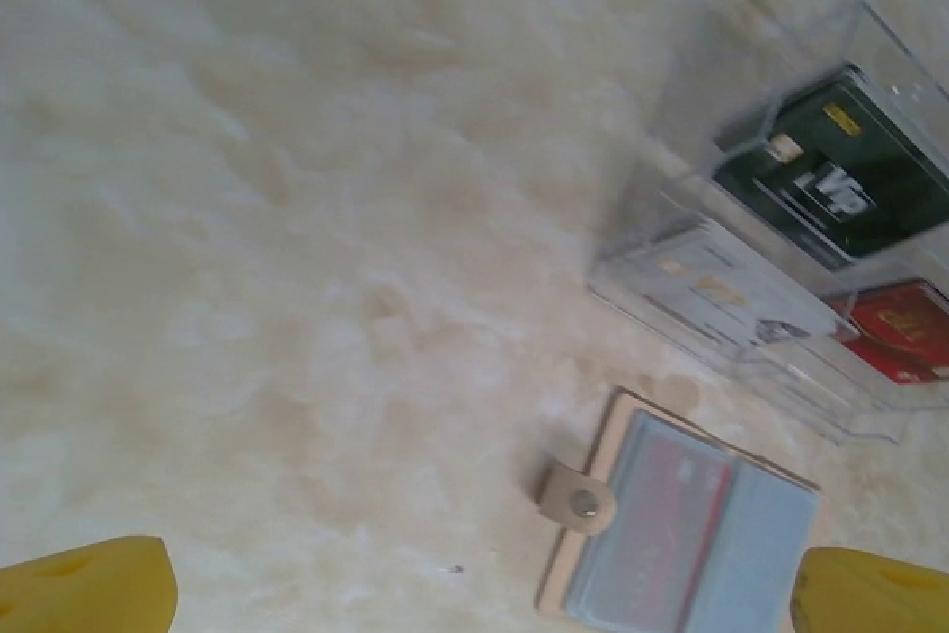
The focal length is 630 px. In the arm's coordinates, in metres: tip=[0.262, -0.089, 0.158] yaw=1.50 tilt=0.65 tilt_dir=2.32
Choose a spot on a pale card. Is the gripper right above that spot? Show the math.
Pale card: at (720, 285)
Spot straight below the gripper: (292, 440)
Gap right in the picture ≈ 0.166 m
Gap up in the picture ≈ 0.061 m
Picture right, in the arm's axes = (cos(yaw), sin(yaw)) = (cos(1.50), sin(1.50)) = (0.071, 0.997)
Picture up, in the arm's axes = (-sin(yaw), cos(yaw)) = (-0.997, 0.071)
Move = gap right × picture right + gap up × picture up = 0.166 × (0.071, 0.997) + 0.061 × (-0.997, 0.071) = (-0.049, 0.170) m
New position = tip + move = (0.262, -0.089) + (-0.049, 0.170) = (0.213, 0.081) m
Length of the move = √((-0.049)² + 0.170²) = 0.177 m
Lined up (within 0.02 m)? 0.177 ≥ 0.02, so no
